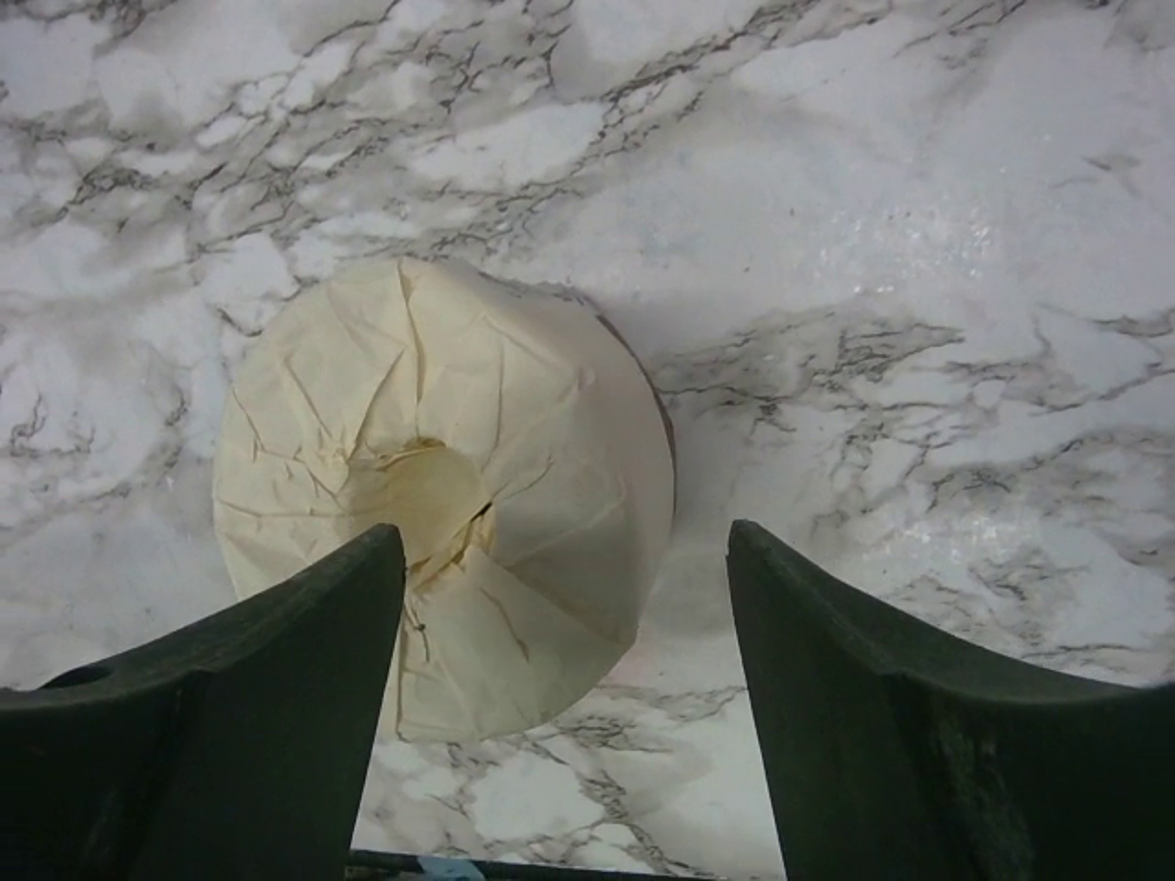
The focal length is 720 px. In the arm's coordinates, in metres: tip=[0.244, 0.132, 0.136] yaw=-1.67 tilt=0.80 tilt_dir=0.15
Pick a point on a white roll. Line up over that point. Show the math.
White roll: at (437, 404)
Where the gripper would land: (577, 528)
Gap right in the picture ≈ -0.031 m
Gap up in the picture ≈ 0.028 m
Picture right, in the arm's axes = (cos(yaw), sin(yaw)) = (cos(-1.67), sin(-1.67)) = (-0.099, -0.995)
Picture up, in the arm's axes = (-sin(yaw), cos(yaw)) = (0.995, -0.099)
Move = gap right × picture right + gap up × picture up = -0.031 × (-0.099, -0.995) + 0.028 × (0.995, -0.099) = (0.031, 0.028) m
Goal = tip + move = (0.244, 0.132) + (0.031, 0.028) = (0.275, 0.160) m
Length of the move = √(0.031² + 0.028²) = 0.042 m
Lined up before the move (within 0.02 m)? 0.042 ≥ 0.02, so no
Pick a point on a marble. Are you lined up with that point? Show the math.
Marble: at (871, 228)
Where the gripper would land: (577, 528)
Gap right in the picture ≈ 0.073 m
Gap up in the picture ≈ 0.082 m
Picture right, in the arm's axes = (cos(yaw), sin(yaw)) = (cos(-1.67), sin(-1.67)) = (-0.099, -0.995)
Picture up, in the arm's axes = (-sin(yaw), cos(yaw)) = (0.995, -0.099)
Move = gap right × picture right + gap up × picture up = 0.073 × (-0.099, -0.995) + 0.082 × (0.995, -0.099) = (0.074, -0.081) m
Goal = tip + move = (0.244, 0.132) + (0.074, -0.081) = (0.318, 0.051) m
Length of the move = √(0.074² + (-0.081)²) = 0.110 m
Lined up (within 0.02 m)? 0.110 ≥ 0.02, so no
